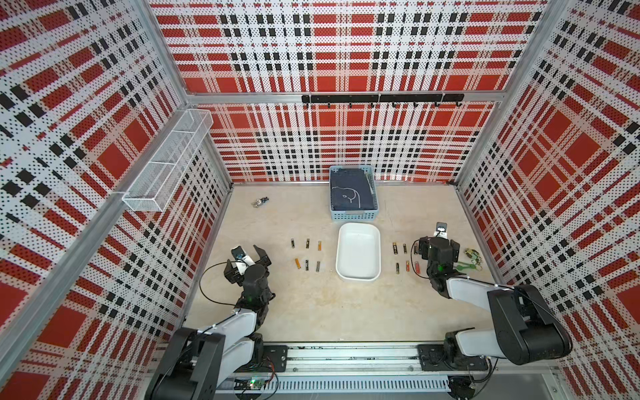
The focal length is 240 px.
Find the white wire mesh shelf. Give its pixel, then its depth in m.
(155, 186), 0.707 m
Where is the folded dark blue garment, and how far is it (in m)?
(351, 189), 1.097 m
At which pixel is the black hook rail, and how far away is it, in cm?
(438, 97), 90.1 cm
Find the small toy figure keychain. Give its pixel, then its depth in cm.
(256, 204), 113.0 cm
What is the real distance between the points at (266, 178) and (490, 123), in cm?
104.4
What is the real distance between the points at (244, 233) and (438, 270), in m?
0.773
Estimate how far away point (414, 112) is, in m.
0.993
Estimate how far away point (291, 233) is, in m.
1.074
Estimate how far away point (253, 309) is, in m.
0.648
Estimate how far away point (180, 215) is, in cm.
89.8
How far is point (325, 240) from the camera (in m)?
1.020
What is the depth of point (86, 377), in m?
0.555
